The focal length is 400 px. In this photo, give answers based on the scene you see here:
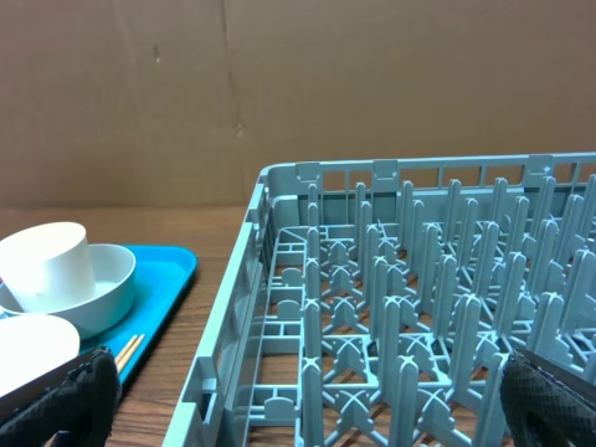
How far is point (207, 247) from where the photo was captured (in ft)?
1.766

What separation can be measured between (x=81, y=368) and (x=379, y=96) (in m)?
0.540

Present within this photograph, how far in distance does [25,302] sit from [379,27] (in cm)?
50.0

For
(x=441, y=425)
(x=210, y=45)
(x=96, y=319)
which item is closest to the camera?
(x=441, y=425)

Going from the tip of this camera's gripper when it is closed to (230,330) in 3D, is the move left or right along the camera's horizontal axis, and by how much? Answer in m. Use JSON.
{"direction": "left", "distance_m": 0.045}

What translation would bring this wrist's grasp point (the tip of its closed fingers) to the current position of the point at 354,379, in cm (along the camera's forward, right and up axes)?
(22.4, 4.3, -8.9)

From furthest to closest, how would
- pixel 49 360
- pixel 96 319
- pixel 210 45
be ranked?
pixel 210 45 > pixel 96 319 > pixel 49 360

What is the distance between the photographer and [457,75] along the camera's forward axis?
1.746 feet

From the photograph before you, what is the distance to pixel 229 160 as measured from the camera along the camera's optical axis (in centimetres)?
62.4

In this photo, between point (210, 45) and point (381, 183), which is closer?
point (381, 183)

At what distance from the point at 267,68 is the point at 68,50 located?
0.930 feet

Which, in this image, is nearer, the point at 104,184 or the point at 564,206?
the point at 564,206

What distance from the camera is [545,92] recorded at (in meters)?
0.530

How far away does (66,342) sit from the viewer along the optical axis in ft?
1.037

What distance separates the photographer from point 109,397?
0.093 metres

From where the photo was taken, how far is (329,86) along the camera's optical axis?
0.557 meters

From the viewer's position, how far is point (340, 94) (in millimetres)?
561

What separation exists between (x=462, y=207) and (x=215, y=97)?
1.214 feet

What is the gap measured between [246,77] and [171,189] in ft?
0.722

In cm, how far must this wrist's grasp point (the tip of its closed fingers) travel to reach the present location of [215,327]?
14.9

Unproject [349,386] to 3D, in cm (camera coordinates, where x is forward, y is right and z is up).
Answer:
(26.2, 3.4, -10.7)

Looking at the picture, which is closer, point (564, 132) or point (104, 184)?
point (564, 132)

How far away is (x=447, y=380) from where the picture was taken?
30.2cm

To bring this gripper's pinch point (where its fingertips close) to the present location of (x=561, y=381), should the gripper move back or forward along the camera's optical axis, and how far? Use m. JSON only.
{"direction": "back", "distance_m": 0.022}

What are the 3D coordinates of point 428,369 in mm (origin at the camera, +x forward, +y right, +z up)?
(312, 103, -114)

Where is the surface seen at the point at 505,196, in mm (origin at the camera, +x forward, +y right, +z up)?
(475, 250, 32)

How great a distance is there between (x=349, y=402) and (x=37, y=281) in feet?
0.923
